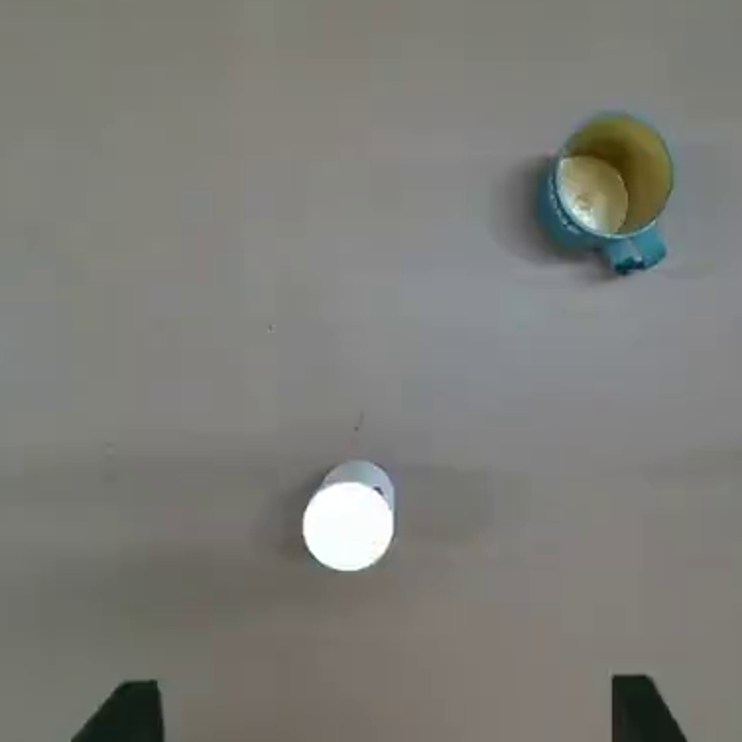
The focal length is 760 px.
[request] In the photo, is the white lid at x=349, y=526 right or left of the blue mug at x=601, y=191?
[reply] left
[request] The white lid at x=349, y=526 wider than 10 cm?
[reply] no
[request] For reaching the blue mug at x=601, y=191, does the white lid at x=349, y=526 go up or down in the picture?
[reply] up
